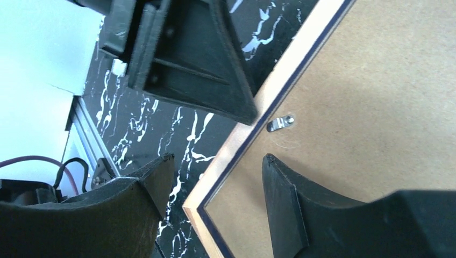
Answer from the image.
which way to nudge the arm for the small metal clip seen at [282, 122], left or right
Answer:
Right
Are the gripper fingertips closer than 0.22 m to the brown backing board seen at [368, 142]?
Answer:
Yes
How far forward is the small metal clip seen at [282, 122], measured from the fingertips along where the gripper points?
Answer:
0.030 m
